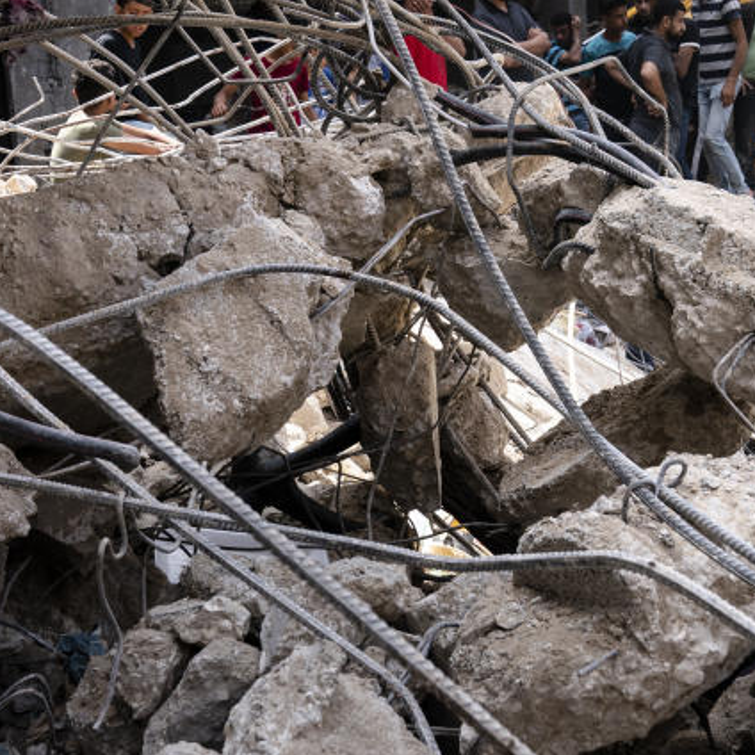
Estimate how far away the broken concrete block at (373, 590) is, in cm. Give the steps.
Edge pixels: (334, 560), (405, 621)
Physical size ≈ 19.3 cm
Size in the image = √((405 - 334)² + (621 - 560)²) = 94 px
Focal length ≈ 1390 px
Depth = focal length · physical size / size in the image = 1390 · 19.3 / 94 = 285.4 cm
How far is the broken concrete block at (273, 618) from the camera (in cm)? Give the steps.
Edge pixels: (183, 577), (363, 641)
Physical size ≈ 39.7 cm
Size in the image = √((363 - 183)² + (641 - 577)²) = 191 px
Depth = focal length · physical size / size in the image = 1390 · 39.7 / 191 = 288.9 cm
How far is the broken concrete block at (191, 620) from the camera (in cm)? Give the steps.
Edge pixels: (144, 624), (251, 614)
Physical size ≈ 21.4 cm
Size in the image = √((251 - 144)² + (624 - 614)²) = 107 px
Depth = focal length · physical size / size in the image = 1390 · 21.4 / 107 = 278.0 cm
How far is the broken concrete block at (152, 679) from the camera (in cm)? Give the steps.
Edge pixels: (144, 627), (144, 719)
Physical size ≈ 17.6 cm
Size in the image = 719 - 627 = 92 px
Depth = focal length · physical size / size in the image = 1390 · 17.6 / 92 = 265.9 cm
